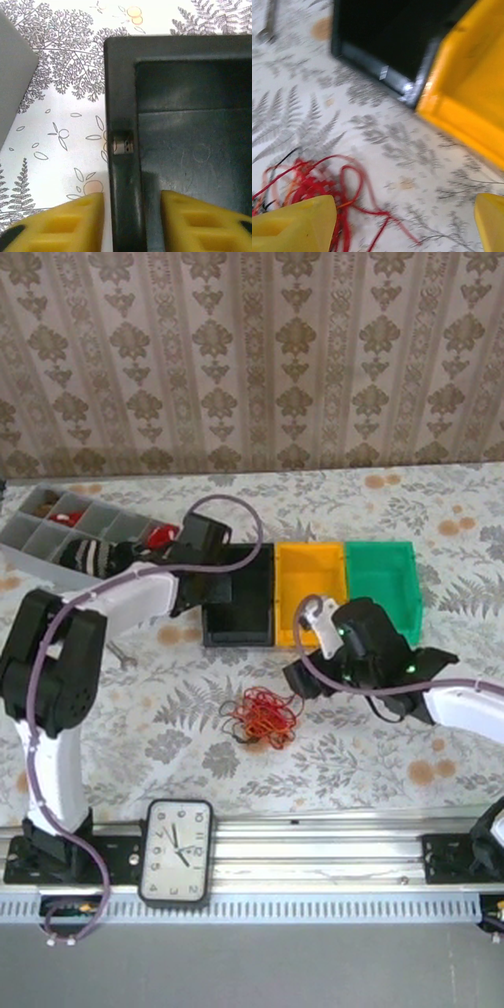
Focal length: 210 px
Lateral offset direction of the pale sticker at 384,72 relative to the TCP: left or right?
left

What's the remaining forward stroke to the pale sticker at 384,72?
0.128 m

